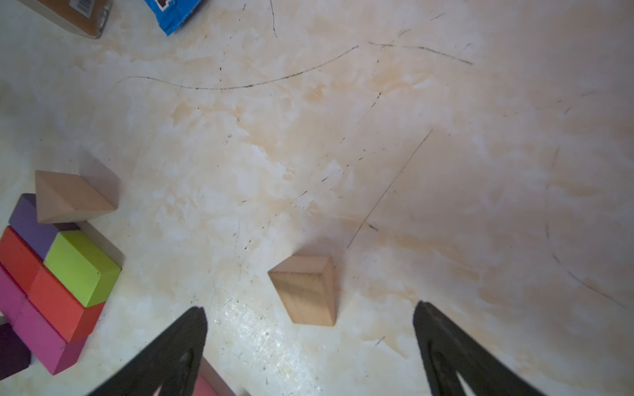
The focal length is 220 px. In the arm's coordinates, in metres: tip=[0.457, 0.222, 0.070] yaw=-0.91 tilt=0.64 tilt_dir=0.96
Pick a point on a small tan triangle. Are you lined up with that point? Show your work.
Small tan triangle: at (304, 292)
Spot straight below the gripper: (321, 295)
Error right in the picture: about -0.009 m
Error up in the picture: about 0.001 m
Picture right, in the arm's axes = (cos(yaw), sin(yaw)) = (cos(-0.91), sin(-0.91)) = (0.614, -0.790)
Picture up, in the arm's axes = (-sin(yaw), cos(yaw)) = (0.790, 0.614)
Move = error right * picture right + error up * picture up = -0.009 * (0.614, -0.790) + 0.001 * (0.790, 0.614) = (-0.005, 0.008) m
Target = tip + move = (0.457, 0.222) + (-0.005, 0.008) = (0.452, 0.230) m
Length of the move = sqrt((-0.005)^2 + 0.008^2) = 0.009 m
Lined up (within 0.02 m)? 0.009 < 0.02, so yes
